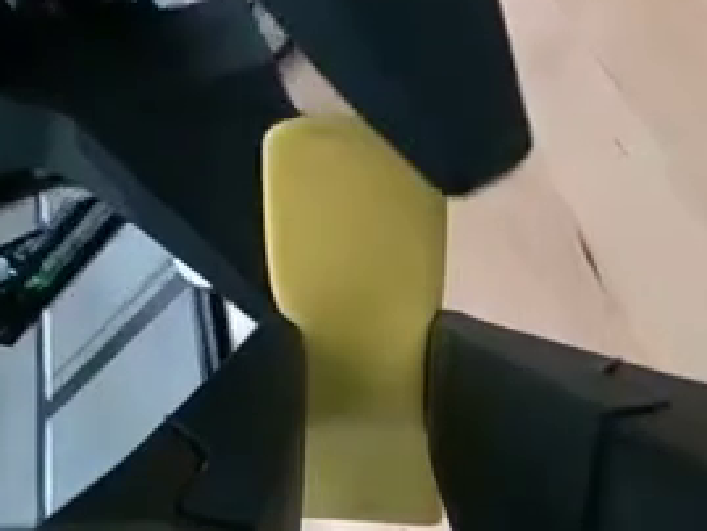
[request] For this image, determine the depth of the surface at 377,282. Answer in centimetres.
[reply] About 10.6 centimetres.
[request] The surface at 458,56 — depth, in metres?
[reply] It's roughly 0.081 metres from the lens.
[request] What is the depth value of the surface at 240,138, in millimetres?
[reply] That's 121 millimetres.
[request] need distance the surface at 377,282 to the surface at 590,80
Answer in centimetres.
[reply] roughly 33.1 centimetres
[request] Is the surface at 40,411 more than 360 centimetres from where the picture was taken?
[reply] No.
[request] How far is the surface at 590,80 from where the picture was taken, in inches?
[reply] That's 16.0 inches.
